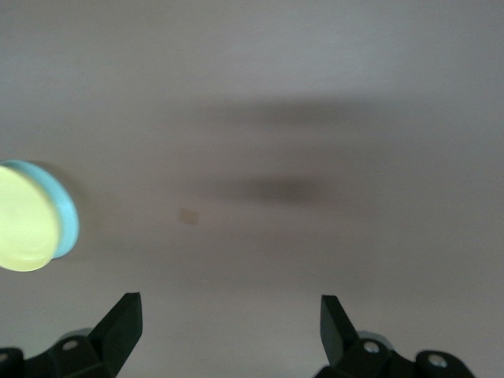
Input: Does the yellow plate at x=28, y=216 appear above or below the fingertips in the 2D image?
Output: above
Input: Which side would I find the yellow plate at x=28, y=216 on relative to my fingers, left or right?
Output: left
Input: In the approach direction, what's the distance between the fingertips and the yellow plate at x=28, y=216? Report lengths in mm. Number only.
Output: 302
